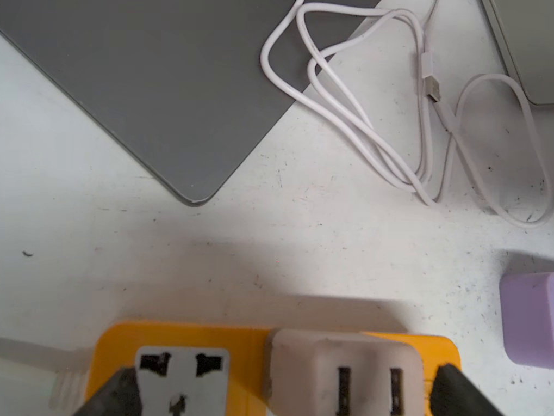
Query: Along the viewing direction, how far away is the point at (235, 245)?
Result: Estimated at 0.182m.
Query: What's nearer the camera in this picture, the point at (456, 212) or the point at (38, 209)?
Result: I'd say the point at (38, 209).
Query: Estimate the distance that separates the point at (456, 212) and the point at (13, 339).
Result: They're about 0.237m apart.
Query: What's the distance from my viewpoint to the point at (148, 258)?
Result: Depth: 0.167m.
Query: How far away from the viewer does the point at (13, 339) sit?
Result: 0.147m from the camera.
